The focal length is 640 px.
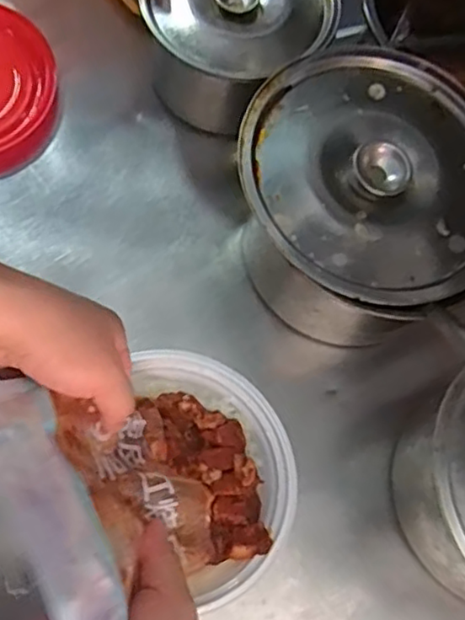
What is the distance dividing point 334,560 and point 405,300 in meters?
0.195

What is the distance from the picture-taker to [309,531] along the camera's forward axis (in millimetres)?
469

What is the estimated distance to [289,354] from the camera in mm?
539

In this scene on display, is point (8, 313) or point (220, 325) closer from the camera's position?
point (8, 313)

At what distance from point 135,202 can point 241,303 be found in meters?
0.123

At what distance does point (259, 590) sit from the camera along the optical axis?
446 mm

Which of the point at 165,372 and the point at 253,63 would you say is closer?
the point at 165,372

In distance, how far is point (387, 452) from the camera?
52.4cm

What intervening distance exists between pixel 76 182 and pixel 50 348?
10.76 inches

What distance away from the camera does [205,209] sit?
0.556m

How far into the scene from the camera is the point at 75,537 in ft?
0.861

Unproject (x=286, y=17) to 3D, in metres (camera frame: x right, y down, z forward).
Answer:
(0.041, -0.231, 0.530)

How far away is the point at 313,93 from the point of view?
0.476 meters

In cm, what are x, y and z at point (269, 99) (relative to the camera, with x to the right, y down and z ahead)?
(2.5, -14.6, 46.4)

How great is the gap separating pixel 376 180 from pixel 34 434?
11.90 inches

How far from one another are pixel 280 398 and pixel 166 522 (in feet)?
0.596

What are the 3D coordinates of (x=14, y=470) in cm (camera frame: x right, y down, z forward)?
(-9.6, 7.1, 27.3)

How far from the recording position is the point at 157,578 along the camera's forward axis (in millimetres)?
319

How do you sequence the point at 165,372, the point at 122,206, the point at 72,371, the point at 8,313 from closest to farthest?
the point at 8,313 < the point at 72,371 < the point at 165,372 < the point at 122,206

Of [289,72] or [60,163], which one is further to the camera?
[60,163]

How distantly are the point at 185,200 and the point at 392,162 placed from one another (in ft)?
0.571

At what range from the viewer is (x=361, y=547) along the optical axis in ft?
1.572

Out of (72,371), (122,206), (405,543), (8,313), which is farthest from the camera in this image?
(122,206)
